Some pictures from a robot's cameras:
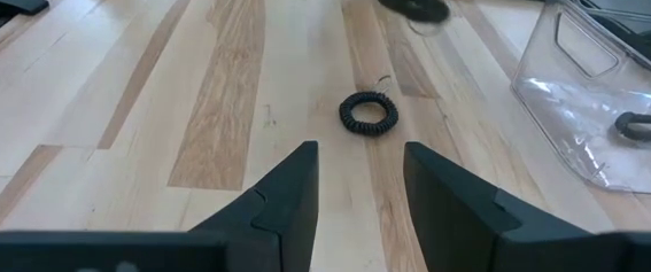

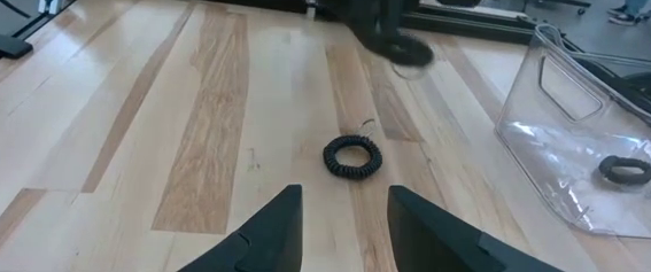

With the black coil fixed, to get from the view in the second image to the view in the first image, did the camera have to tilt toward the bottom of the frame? yes
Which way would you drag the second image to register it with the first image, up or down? up
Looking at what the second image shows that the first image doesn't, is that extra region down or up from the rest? up
